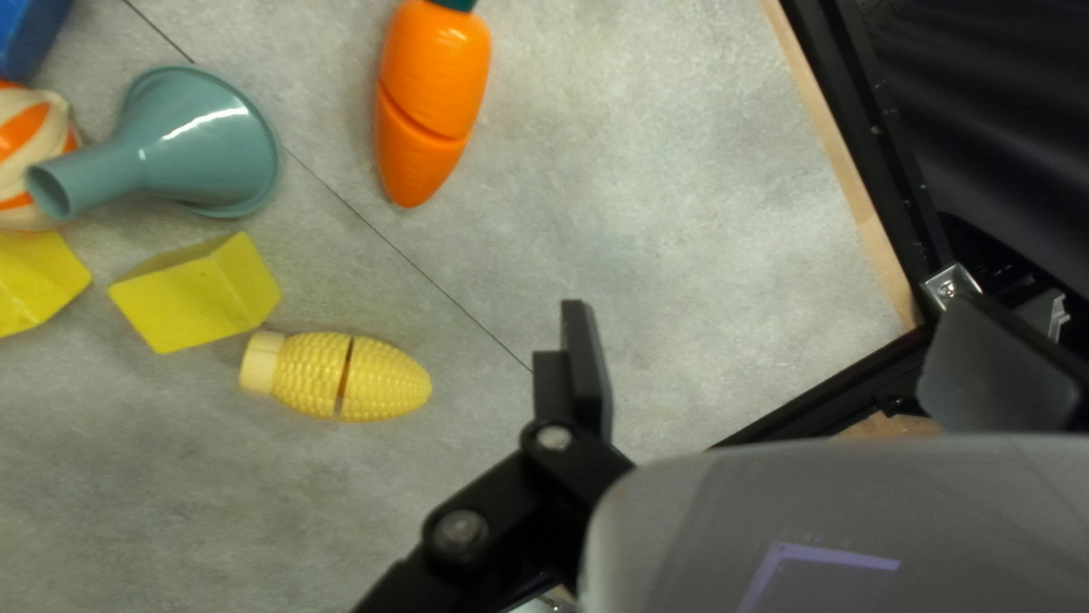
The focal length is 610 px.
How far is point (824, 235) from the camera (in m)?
0.277
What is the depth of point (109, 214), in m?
0.230
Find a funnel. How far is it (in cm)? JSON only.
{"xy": [199, 142], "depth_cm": 19.7}
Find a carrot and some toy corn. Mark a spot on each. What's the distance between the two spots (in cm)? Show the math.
Carrot: at (434, 91), depth ~ 18.9 cm
Toy corn: at (363, 378), depth ~ 25.1 cm
Difference in the image plane ~ 10.4 cm
Depth difference = 25.1 - 18.9 = 6.2 cm
Straight-line distance = sqrt(difference in the image plane**2 + depth difference**2) = sqrt(10.4**2 + 6.2**2) = 12.1 cm
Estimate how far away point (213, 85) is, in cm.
19.9
